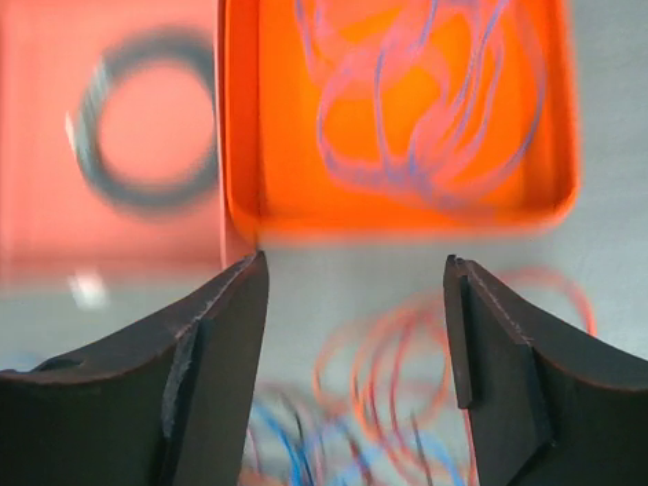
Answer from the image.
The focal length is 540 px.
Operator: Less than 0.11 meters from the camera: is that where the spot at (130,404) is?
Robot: yep
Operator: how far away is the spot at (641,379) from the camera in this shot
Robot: 0.066 meters
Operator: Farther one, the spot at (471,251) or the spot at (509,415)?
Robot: the spot at (471,251)
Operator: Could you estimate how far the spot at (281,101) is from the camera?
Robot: 0.346 meters
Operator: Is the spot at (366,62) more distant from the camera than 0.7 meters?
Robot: nope
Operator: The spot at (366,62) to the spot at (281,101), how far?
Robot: 0.060 meters
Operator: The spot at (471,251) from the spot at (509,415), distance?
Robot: 0.235 meters
